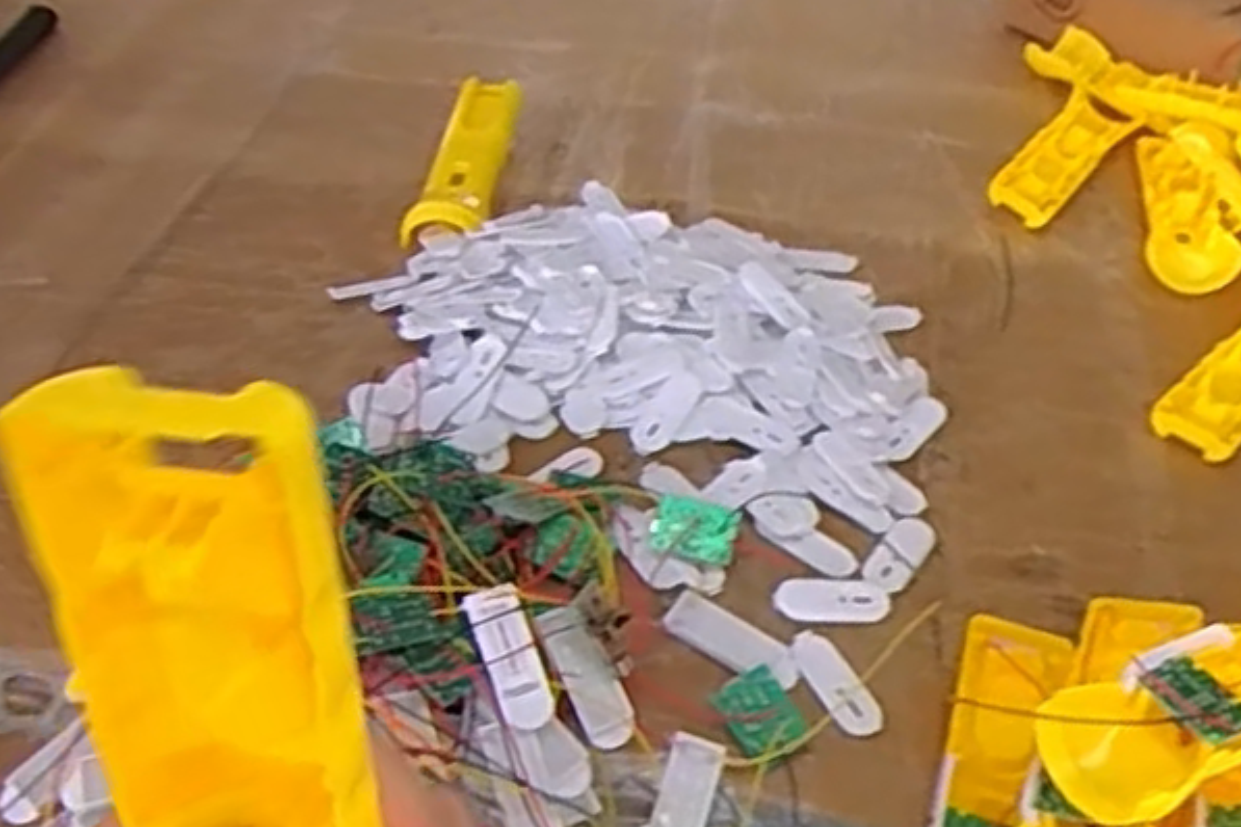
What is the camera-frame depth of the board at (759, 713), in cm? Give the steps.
Edge pixels: (740, 672), (788, 754)
True size across the line of sight ≈ 3.7 cm
Size in the image = sqrt((788 - 740)^2 + (754 - 672)^2) = 95 px
Focal length ≈ 1270 px
Distance = focal length * true size / size in the image = 1270 * 3.7 / 95 = 49.5 cm
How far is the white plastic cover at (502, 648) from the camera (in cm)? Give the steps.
Edge pixels: (484, 589), (537, 729)
True size across the line of sight ≈ 5.7 cm
Size in the image = sqrt((537 - 484)^2 + (729 - 589)^2) = 150 px
Distance = focal length * true size / size in the image = 1270 * 5.7 / 150 = 48.3 cm
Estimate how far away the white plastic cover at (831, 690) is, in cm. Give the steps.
Edge pixels: (799, 632), (872, 735)
True size across the line of sight ≈ 5.2 cm
Size in the image = sqrt((872 - 799)^2 + (735 - 632)^2) = 126 px
Distance = focal length * true size / size in the image = 1270 * 5.2 / 126 = 52.4 cm
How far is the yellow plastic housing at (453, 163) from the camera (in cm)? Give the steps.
Edge pixels: (483, 79), (409, 248)
True size across the line of sight ≈ 11.2 cm
Size in the image = sqrt((483 - 409)^2 + (248 - 79)^2) = 184 px
Distance = focal length * true size / size in the image = 1270 * 11.2 / 184 = 77.3 cm
